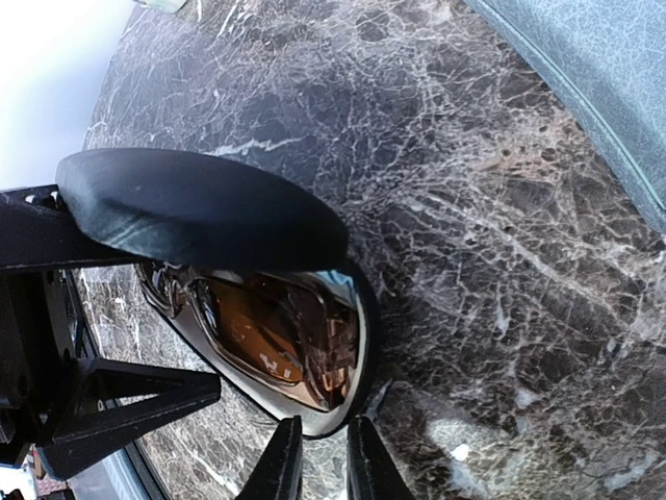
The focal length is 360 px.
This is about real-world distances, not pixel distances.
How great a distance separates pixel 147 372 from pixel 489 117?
16.0 centimetres

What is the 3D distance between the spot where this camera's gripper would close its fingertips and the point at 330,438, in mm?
25

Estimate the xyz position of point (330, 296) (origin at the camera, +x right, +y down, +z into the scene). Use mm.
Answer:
(2, 12, 95)

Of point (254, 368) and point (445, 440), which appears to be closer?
point (445, 440)

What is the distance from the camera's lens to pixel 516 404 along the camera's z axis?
7.7 centimetres

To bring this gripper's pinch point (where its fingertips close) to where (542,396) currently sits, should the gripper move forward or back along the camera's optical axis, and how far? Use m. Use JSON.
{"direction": "back", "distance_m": 0.020}

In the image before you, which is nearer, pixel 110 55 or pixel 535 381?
pixel 535 381

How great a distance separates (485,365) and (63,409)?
0.474ft

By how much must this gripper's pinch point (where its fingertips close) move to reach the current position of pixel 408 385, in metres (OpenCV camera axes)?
(0.025, -0.012, 0.005)

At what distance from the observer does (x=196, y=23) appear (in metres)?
0.23

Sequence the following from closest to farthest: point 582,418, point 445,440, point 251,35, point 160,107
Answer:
point 582,418, point 445,440, point 251,35, point 160,107

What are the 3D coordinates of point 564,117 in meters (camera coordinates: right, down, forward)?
(0.064, -0.035, 0.075)

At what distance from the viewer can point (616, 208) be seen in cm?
6.6

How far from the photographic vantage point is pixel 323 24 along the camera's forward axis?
0.14m

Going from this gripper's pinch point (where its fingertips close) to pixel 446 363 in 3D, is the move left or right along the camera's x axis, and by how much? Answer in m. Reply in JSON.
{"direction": "right", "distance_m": 0.034}

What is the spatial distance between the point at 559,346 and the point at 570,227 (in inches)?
1.16

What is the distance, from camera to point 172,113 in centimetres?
23.0

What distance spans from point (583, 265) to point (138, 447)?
30.5 cm

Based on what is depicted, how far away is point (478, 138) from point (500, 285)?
0.04 metres

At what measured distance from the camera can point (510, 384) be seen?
7.9 cm

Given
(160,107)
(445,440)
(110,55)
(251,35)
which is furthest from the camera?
(110,55)

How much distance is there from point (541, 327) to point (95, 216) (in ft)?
0.35

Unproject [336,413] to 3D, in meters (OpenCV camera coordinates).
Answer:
(0.004, 0.046, 0.094)

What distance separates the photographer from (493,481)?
0.08 meters

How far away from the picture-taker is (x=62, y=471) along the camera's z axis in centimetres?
8.8

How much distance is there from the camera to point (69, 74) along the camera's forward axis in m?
0.44

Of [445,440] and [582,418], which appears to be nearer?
[582,418]
